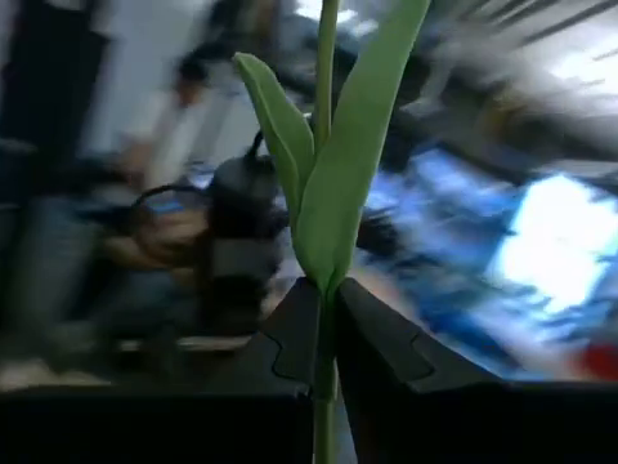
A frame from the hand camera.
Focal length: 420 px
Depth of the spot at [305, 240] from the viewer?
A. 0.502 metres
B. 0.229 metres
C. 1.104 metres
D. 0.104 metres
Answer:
D
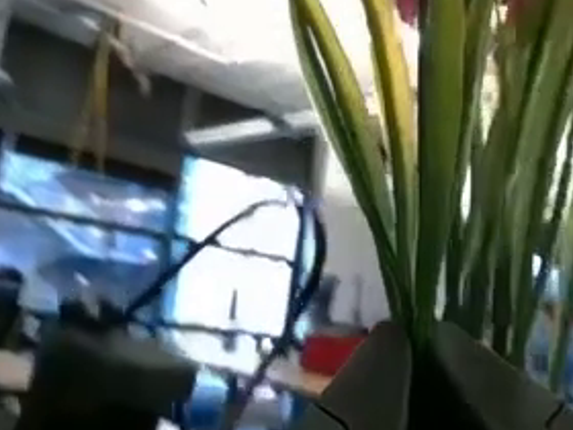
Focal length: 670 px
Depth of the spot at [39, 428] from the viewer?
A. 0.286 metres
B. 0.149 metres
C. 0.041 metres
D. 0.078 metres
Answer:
A
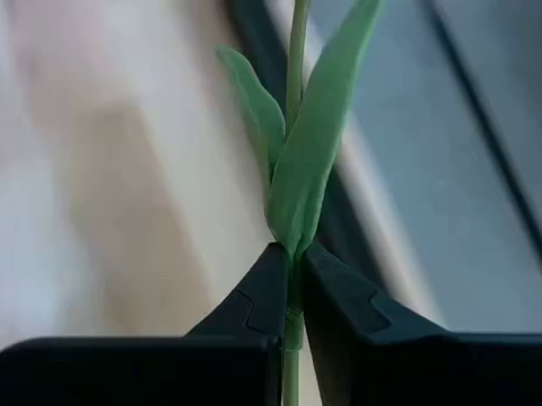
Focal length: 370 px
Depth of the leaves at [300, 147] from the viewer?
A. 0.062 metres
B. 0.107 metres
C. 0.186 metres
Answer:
B
